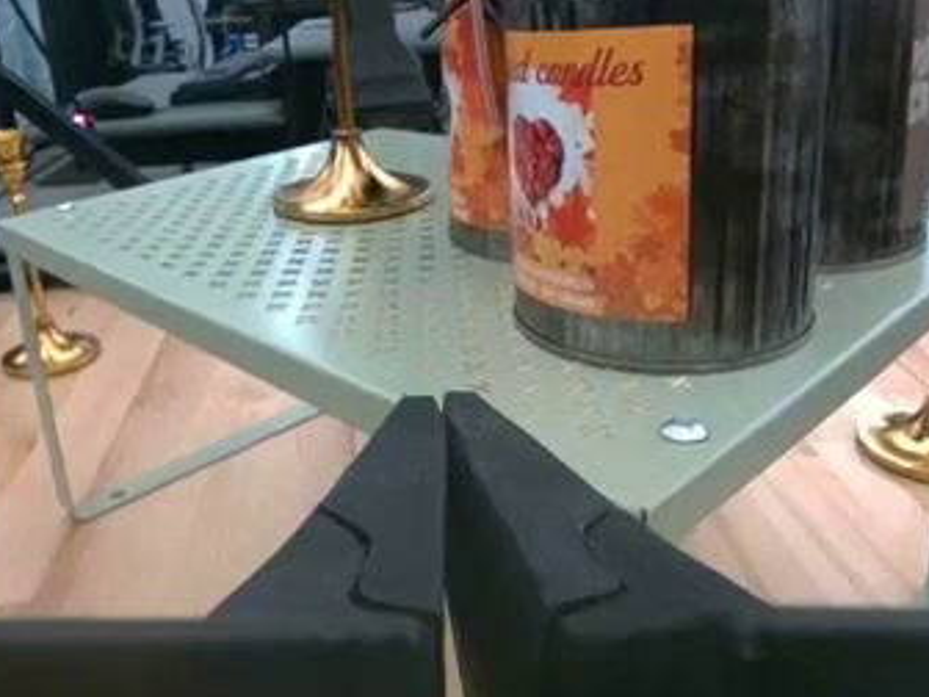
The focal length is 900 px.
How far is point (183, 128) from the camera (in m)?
1.21
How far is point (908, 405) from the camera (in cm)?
48.2
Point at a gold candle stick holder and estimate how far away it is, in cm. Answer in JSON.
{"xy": [905, 438], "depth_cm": 43.7}
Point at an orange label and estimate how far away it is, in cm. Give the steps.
Location: (604, 78)
Endpoints: (599, 31), (599, 316)
Size in pixels = 316 − 31 = 285 px
Actual size ≈ 5.8 cm
Depth = focal length × actual size ÷ size in pixels = 900 × 5.8 ÷ 285 = 18.3 cm
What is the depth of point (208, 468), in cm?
47.8
